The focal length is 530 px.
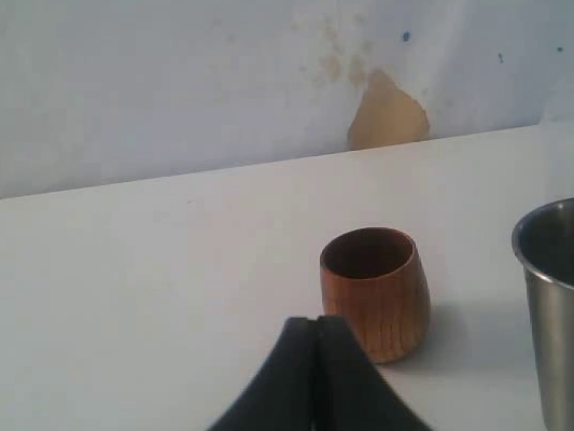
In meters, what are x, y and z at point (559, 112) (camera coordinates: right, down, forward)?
(0.341, -0.129, 0.654)

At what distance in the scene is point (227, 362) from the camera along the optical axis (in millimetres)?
393

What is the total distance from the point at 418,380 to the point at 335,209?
0.861 feet

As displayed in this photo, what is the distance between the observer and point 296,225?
21.90 inches

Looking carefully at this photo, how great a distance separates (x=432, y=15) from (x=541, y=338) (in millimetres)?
483

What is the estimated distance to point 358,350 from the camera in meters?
0.099

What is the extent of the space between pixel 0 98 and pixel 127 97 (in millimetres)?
192

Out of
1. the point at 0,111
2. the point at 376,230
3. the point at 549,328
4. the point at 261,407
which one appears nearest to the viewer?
the point at 261,407

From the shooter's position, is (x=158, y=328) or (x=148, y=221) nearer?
(x=158, y=328)

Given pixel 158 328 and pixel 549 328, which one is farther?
pixel 158 328

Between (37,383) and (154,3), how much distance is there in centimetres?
47.3

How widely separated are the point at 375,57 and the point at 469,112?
140mm

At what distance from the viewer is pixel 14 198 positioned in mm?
812

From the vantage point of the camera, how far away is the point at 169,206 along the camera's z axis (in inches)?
26.35

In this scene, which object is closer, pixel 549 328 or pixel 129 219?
pixel 549 328

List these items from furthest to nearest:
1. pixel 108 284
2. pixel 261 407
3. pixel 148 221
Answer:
pixel 148 221 → pixel 108 284 → pixel 261 407

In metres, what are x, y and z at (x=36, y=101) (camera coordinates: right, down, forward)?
(-0.357, -0.162, 0.772)

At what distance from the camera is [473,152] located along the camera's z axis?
0.628 m

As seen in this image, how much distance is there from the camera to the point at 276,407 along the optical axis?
0.259 feet

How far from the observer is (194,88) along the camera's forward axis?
0.722 meters

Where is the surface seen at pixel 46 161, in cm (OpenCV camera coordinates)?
(-36.1, -8.2, 81.7)

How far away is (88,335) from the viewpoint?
0.459 metres

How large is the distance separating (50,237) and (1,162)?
0.831 ft
